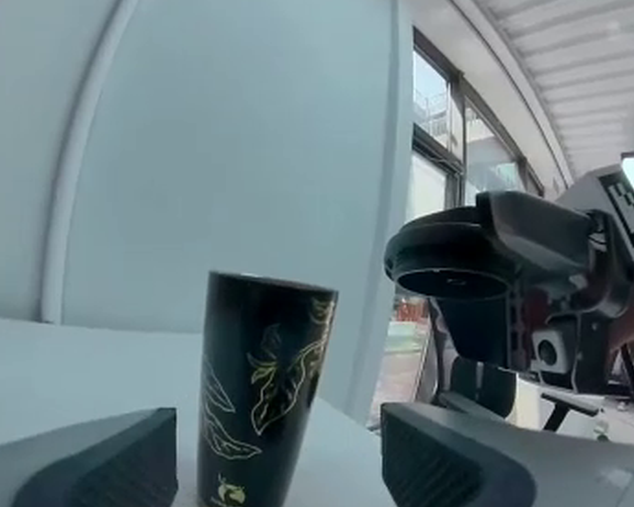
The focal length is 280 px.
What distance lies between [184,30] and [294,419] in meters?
0.853

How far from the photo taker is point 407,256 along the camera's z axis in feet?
0.546

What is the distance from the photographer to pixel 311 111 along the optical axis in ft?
2.569

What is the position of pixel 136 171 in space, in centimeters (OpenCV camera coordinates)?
(-38.8, -18.9, 52.0)

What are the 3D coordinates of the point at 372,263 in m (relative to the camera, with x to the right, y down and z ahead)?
(0.186, 0.033, 0.937)

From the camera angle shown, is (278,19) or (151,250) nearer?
(151,250)

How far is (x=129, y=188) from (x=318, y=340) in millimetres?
576

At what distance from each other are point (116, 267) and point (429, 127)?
1.834m

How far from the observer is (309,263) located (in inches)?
31.16

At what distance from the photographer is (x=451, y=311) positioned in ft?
0.700

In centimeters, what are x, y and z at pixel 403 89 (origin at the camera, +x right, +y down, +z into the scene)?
(34.8, -63.8, 100.5)

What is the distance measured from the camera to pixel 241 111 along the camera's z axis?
2.163ft

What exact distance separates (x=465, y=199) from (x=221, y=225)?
189.7 centimetres

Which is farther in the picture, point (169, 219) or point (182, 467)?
point (169, 219)

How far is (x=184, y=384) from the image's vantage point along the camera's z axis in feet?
1.126

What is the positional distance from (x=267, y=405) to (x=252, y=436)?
22 millimetres

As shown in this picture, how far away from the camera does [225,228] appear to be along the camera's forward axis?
64.5cm

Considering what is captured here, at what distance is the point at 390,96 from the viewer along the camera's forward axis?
994 mm

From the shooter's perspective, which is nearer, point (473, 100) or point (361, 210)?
point (361, 210)

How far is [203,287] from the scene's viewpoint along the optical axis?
2.021 ft

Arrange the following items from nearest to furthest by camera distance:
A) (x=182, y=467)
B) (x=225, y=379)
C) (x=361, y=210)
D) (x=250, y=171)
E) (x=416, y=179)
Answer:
(x=225, y=379), (x=182, y=467), (x=250, y=171), (x=361, y=210), (x=416, y=179)

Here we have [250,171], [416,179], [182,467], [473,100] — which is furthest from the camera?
[473,100]

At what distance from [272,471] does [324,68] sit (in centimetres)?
98.6
